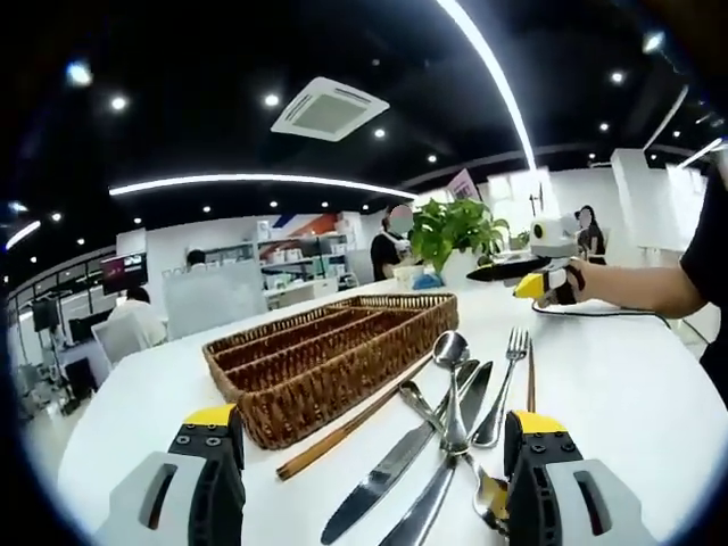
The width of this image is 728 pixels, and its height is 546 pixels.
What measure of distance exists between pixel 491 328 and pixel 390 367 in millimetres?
192

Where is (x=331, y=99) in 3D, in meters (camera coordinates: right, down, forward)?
(-0.387, -1.678, 1.555)

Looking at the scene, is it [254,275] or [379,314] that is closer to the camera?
[379,314]

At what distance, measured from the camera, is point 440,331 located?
12.96 inches

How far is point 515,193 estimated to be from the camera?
360.7 cm

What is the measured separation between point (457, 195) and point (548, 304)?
2007 millimetres

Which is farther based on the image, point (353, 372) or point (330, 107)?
point (330, 107)

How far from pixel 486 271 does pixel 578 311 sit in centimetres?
19.1

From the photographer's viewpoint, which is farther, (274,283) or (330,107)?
(274,283)

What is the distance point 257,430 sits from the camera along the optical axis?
142 millimetres

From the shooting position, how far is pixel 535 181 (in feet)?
10.947

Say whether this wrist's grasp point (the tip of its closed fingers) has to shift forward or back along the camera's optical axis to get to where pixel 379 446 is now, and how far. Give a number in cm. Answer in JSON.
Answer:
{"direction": "forward", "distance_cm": 2.1}

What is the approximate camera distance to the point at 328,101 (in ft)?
5.166

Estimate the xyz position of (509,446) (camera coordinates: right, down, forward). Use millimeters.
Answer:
(57, 66, 76)

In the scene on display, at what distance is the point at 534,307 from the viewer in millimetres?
383

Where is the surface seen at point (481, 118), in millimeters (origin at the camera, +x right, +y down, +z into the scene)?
(1393, -2304, 2328)

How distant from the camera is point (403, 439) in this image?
147mm

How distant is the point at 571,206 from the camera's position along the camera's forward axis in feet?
10.065

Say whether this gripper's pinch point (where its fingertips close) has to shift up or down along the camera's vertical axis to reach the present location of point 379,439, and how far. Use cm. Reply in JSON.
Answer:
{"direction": "down", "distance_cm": 5.7}

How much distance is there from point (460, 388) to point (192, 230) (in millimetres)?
4556

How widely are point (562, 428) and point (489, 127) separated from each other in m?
3.775

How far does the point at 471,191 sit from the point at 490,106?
5.145 ft

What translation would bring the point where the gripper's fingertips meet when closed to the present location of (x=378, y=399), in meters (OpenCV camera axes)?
(0.004, 0.045, 0.077)

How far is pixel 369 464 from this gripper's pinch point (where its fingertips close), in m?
0.061

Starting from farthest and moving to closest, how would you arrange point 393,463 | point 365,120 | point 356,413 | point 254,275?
point 365,120 → point 254,275 → point 356,413 → point 393,463

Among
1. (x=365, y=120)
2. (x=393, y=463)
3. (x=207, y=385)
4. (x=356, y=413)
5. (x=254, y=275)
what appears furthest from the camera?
(x=365, y=120)

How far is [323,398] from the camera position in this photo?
0.179 metres
